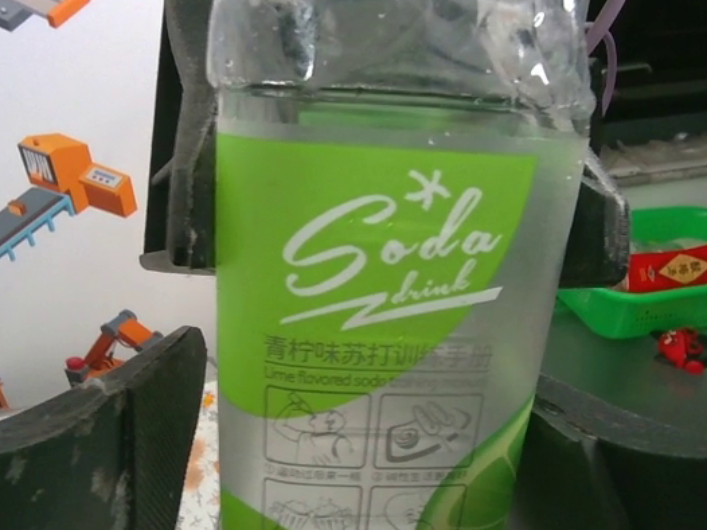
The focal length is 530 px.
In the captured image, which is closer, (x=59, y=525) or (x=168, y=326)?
(x=59, y=525)

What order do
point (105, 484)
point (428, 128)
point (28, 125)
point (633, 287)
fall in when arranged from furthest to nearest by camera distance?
point (633, 287), point (28, 125), point (105, 484), point (428, 128)

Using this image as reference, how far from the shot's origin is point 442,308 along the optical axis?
0.220 ft

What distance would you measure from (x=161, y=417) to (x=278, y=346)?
58 mm

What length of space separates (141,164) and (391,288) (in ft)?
2.148

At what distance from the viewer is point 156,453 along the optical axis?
0.110m

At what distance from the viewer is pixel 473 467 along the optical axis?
0.079 metres

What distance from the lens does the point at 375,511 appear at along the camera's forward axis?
0.257 ft

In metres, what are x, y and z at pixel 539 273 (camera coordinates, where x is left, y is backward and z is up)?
(-0.024, -0.070, -0.001)

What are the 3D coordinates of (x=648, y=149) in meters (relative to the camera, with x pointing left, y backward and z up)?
(-0.508, -0.935, 0.198)

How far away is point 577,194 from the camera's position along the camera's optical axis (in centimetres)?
7.1

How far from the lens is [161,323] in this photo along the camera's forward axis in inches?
29.80

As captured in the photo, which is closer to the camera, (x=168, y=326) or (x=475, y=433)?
(x=475, y=433)

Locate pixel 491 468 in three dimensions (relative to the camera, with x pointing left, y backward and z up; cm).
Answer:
(-2.1, -8.0, -3.1)

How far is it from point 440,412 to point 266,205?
3.7cm

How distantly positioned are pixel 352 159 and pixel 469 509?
0.190 feet

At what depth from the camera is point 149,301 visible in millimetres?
736

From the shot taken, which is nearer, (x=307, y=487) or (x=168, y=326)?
(x=307, y=487)

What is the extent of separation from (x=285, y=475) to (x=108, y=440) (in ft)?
0.119

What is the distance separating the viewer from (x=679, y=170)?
0.909 meters

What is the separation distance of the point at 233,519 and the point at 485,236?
0.059m

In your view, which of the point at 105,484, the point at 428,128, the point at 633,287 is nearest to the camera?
the point at 428,128

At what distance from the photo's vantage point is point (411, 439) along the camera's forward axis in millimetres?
75
